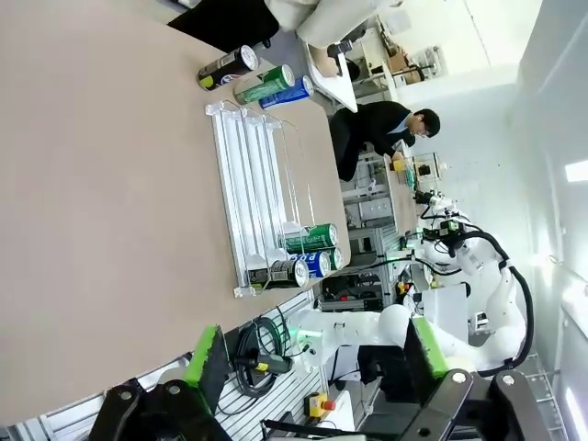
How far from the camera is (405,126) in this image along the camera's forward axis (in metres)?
2.504

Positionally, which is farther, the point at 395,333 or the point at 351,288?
the point at 351,288

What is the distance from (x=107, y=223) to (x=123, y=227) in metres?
0.026

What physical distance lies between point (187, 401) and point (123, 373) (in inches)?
14.30

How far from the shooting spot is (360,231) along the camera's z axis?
2.614 m

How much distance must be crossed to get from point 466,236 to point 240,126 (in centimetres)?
77.6

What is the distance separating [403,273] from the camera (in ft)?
8.707

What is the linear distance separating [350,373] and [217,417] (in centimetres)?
197.7

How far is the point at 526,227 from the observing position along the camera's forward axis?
425.7 centimetres

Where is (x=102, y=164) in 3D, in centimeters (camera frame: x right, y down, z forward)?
(-26.3, -8.3, 40.2)

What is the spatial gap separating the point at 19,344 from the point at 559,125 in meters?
3.854

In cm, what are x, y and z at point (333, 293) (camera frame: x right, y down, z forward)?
(35.5, 61.3, 292.6)

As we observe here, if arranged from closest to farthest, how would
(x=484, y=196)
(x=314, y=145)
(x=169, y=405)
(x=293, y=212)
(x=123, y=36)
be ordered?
(x=169, y=405) → (x=123, y=36) → (x=293, y=212) → (x=314, y=145) → (x=484, y=196)

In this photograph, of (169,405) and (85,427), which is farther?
(85,427)

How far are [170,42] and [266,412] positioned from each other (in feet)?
3.171

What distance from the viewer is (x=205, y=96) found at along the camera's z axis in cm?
60.8

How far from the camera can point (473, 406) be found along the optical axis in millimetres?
98

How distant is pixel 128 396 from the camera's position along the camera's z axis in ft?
0.335

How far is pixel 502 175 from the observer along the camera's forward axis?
4.390 metres

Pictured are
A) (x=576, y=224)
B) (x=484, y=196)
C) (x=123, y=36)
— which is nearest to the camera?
(x=123, y=36)

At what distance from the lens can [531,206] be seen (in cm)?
400.3

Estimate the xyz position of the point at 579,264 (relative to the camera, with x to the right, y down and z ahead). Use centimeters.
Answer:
(295.8, 40.4, 250.2)

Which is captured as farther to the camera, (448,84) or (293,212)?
(448,84)
